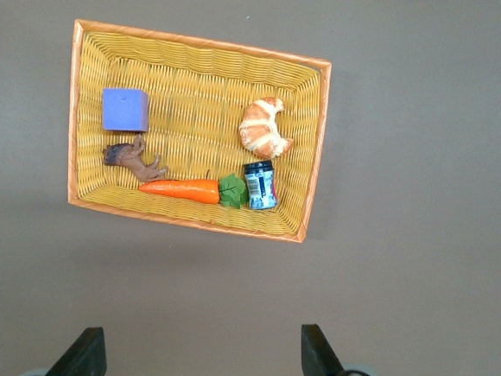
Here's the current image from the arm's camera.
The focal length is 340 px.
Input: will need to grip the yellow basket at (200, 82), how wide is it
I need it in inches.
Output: Around 15.6 in
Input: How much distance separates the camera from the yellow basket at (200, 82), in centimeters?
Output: Around 56.9 cm
